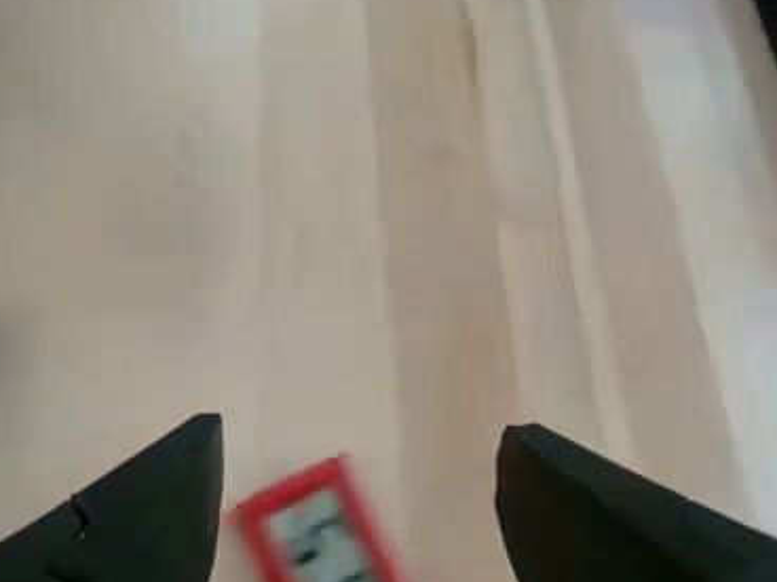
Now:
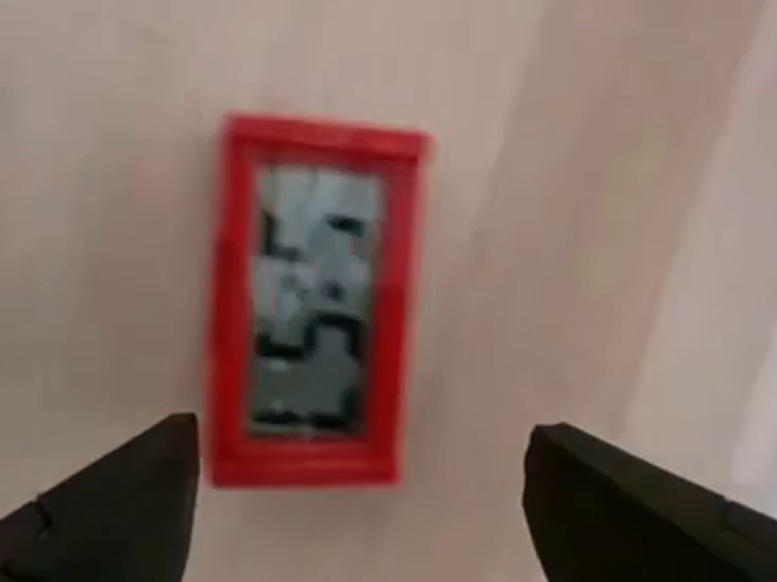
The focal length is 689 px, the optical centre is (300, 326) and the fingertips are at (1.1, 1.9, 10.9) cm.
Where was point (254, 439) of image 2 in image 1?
out of view
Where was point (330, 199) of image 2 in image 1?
[311, 515]
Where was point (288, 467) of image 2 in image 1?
out of view
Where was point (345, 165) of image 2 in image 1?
[308, 493]
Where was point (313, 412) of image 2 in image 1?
out of view
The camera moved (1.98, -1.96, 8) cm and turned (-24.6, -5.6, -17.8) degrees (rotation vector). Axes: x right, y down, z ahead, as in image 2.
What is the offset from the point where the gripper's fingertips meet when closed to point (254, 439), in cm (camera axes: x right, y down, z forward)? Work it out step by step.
Same point in image 1: out of view, so can't triangulate
Depth by eye ≈ 12.3 cm
Right of the camera = (x - centre x) × depth / focal length = (254 - 300) × 12.3 / 689 = -0.8 cm
Down from the camera = (y - centre y) × depth / focal length = (439 - 326) × 12.3 / 689 = 2.0 cm
From the fingertips = (right, down, depth) - fingertips = (-0.8, 2.0, 12.3) - (1.1, 1.9, 10.9) = (-1.9, 0.1, 1.4) cm
Is that point where the fingertips would close? maybe
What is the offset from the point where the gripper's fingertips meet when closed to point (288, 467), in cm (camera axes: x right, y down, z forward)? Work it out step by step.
Same point in image 1: out of view, so can't triangulate
Depth by eye ≈ 12.6 cm
Right of the camera = (x - centre x) × depth / focal length = (288 - 300) × 12.6 / 689 = -0.2 cm
Down from the camera = (y - centre y) × depth / focal length = (467 - 326) × 12.6 / 689 = 2.6 cm
From the fingertips = (right, down, depth) - fingertips = (-0.2, 2.6, 12.6) - (1.1, 1.9, 10.9) = (-1.3, 0.7, 1.7) cm
Is that point where the fingertips would close? maybe
